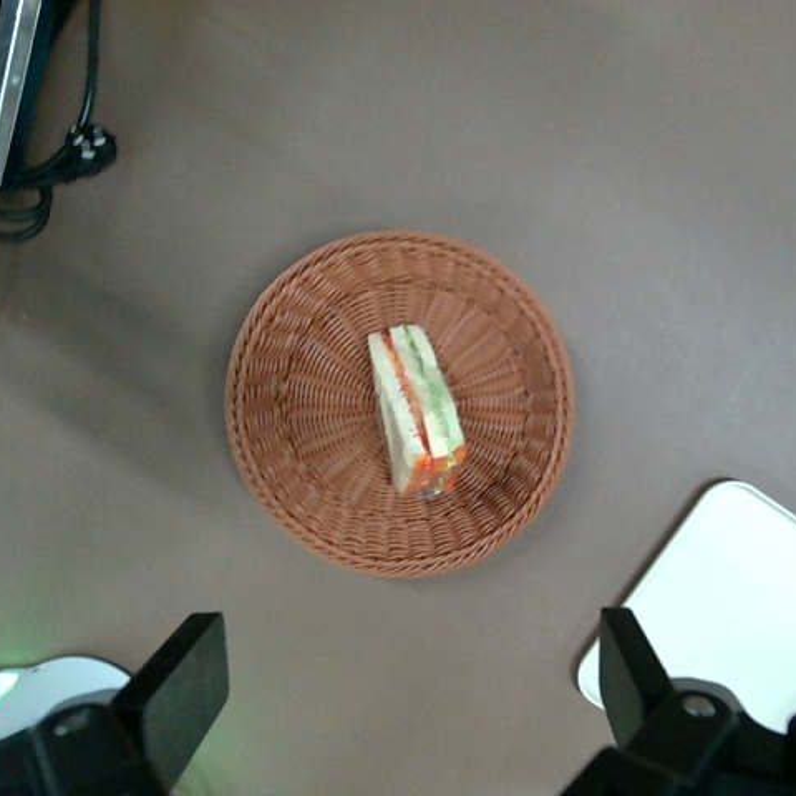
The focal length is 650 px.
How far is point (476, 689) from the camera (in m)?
0.642
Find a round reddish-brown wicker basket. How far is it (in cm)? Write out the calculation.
Position in the image: (300, 405)
Opposite edges: (277, 279), (524, 527)
Size in the image = sqrt((524 - 277)^2 + (527 - 279)^2) = 350 px
True size: about 29.5 cm
Depth = focal length * true size / size in the image = 650 * 29.5 / 350 = 54.8 cm
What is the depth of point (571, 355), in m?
0.593
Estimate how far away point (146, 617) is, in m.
0.621
